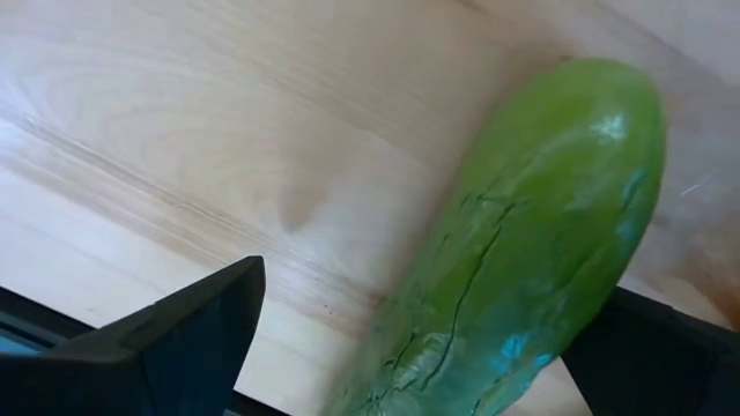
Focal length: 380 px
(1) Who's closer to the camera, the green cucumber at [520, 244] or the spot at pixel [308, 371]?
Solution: the green cucumber at [520, 244]
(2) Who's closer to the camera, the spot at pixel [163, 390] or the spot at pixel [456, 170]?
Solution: the spot at pixel [163, 390]
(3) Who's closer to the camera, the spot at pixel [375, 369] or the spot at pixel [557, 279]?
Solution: the spot at pixel [557, 279]
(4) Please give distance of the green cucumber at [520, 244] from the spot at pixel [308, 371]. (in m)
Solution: about 0.10 meters
